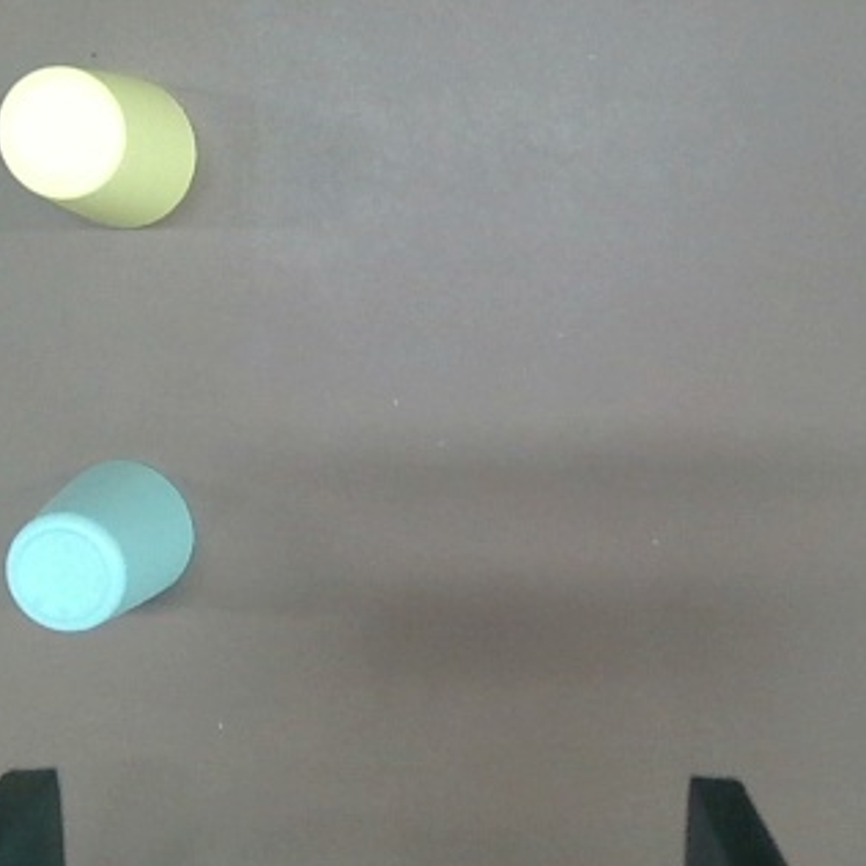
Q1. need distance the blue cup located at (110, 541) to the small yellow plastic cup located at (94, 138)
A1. roughly 17.8 cm

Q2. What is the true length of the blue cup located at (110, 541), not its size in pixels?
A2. roughly 9.6 cm

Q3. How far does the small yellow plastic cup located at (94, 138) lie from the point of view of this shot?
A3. roughly 44.2 cm

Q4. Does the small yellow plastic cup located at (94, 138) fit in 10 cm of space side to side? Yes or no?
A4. yes

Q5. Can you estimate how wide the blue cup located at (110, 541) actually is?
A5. roughly 6.5 cm

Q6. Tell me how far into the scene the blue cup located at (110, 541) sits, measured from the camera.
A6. roughly 48.2 cm

